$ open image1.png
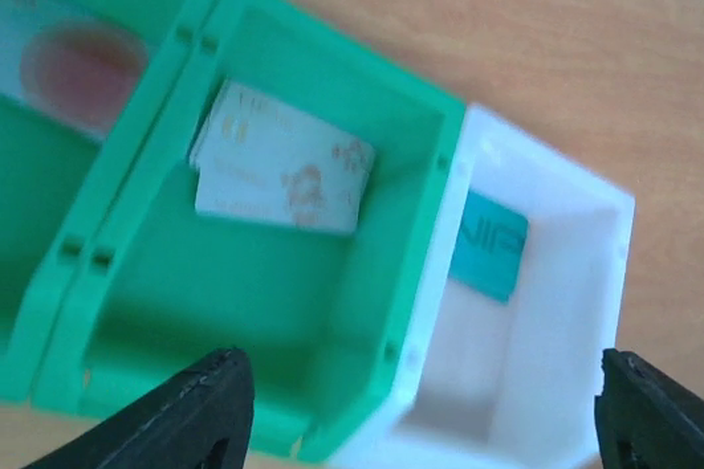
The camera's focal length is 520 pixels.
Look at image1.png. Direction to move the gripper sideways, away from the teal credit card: left.
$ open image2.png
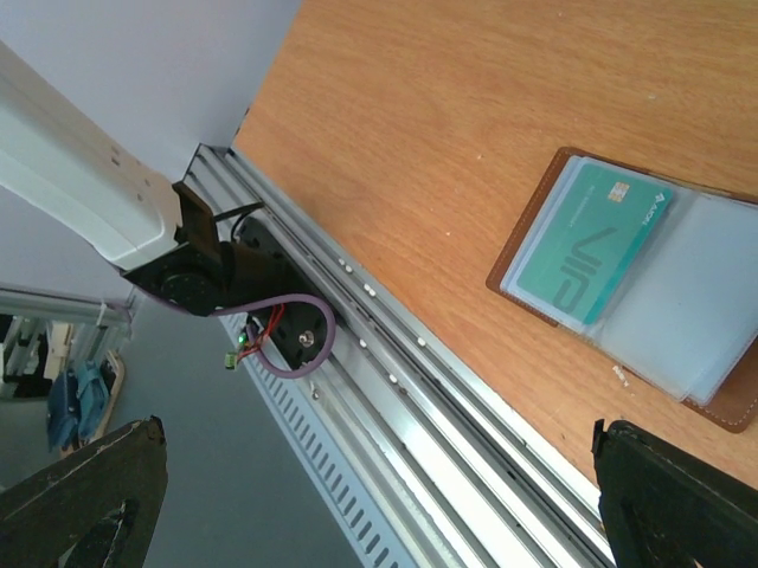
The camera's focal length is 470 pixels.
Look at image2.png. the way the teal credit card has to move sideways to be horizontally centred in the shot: left.
